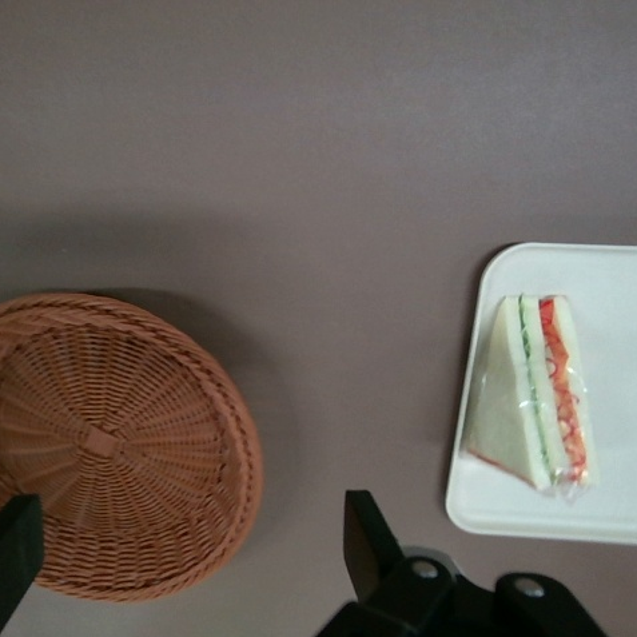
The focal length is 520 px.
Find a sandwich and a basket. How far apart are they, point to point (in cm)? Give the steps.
Sandwich: at (528, 426), depth ≈ 36.3 cm
Basket: at (71, 399), depth ≈ 45.1 cm
Offset in the image plane ≈ 35.3 cm
Depth offset = 45.1 - 36.3 = 8.8 cm
Distance = sqrt(offset in the image plane^2 + depth offset^2) = sqrt(35.3^2 + 8.8^2) = 36.4 cm
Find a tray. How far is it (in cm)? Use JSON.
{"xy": [622, 290], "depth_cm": 40.1}
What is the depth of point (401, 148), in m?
0.38
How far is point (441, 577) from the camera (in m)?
0.10
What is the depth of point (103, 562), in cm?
48.8
